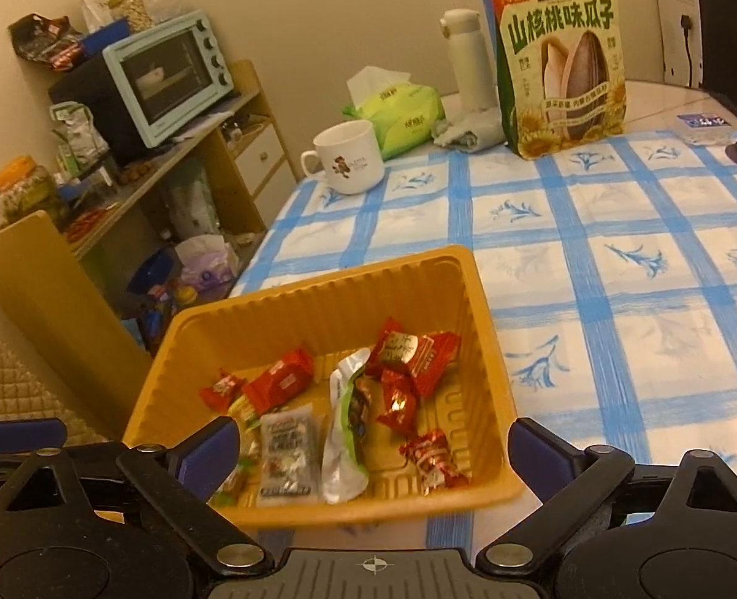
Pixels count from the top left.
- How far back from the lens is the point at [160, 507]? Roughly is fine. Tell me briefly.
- The camera is 66 mm from the point at [160, 507].
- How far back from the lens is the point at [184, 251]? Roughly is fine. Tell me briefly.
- The camera is 1142 mm from the point at [184, 251].
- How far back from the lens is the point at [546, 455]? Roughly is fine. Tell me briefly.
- The camera is 102 mm from the point at [546, 455].
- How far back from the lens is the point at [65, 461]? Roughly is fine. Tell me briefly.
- The camera is 73 mm from the point at [65, 461].
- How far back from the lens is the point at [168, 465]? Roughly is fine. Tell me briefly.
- The camera is 89 mm from the point at [168, 465].
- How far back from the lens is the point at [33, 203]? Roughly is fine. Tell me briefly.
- The camera is 803 mm from the point at [33, 203].
